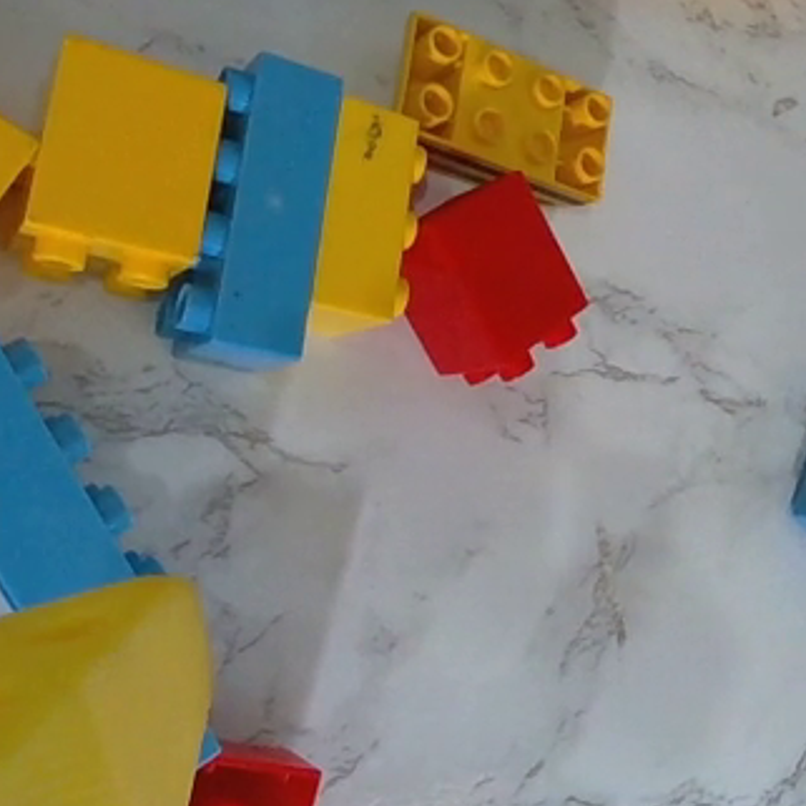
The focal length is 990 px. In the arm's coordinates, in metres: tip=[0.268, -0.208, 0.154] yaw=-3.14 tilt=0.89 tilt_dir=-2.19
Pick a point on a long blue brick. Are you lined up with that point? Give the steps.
Long blue brick: pixel (41, 531)
Spot straight below the gripper: (144, 551)
Offset right in the image ≈ -0.026 m
Offset up in the image ≈ 0.005 m
Image right, in the arm's axes = (cos(yaw), sin(yaw)) = (cos(-3.14), sin(-3.14)) = (-1.000, -0.002)
Image up, in the arm's axes = (-sin(yaw), cos(yaw)) = (0.002, -1.000)
Move = offset right × image right + offset up × image up = -0.026 × (-1.000, -0.002) + 0.005 × (0.002, -1.000) = (0.026, -0.005) m
New position = tip + move = (0.268, -0.208) + (0.026, -0.005) = (0.294, -0.213) m
Distance to move = √(0.026² + (-0.005)²) = 0.026 m
Lined up (within 0.02 m)? 0.026 ≥ 0.02, so no
